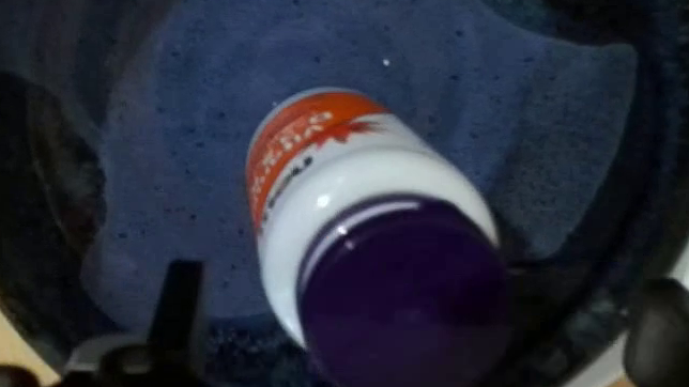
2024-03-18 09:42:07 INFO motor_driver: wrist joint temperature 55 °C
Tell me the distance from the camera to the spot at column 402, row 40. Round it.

about 23cm

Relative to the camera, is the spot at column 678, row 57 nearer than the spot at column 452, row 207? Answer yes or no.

no

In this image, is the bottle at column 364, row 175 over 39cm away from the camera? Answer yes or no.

no

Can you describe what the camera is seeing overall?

A white bottle with a dark purple cap and an orange and white label lies on a dark, speckled, rounded surface that looks like a bowl or pan. Dark gripper parts show at the lower left and lower right edges. The picture is somewhat blurry.

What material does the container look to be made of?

It seems to be made of plastic.

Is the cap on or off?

On

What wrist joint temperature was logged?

55 °C

